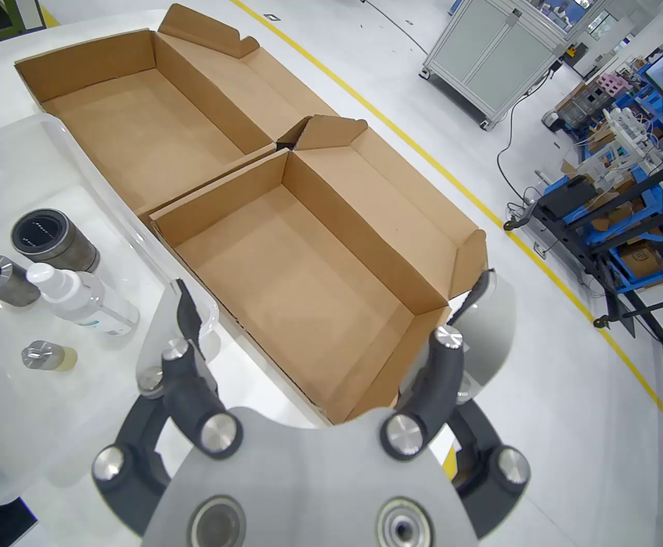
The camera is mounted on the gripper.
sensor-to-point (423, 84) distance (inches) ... 95.0
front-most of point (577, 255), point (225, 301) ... point (225, 301)
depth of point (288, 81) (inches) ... 21.5
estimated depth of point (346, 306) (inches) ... 14.3
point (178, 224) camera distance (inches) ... 11.7
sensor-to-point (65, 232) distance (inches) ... 9.0
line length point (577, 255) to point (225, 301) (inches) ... 92.1
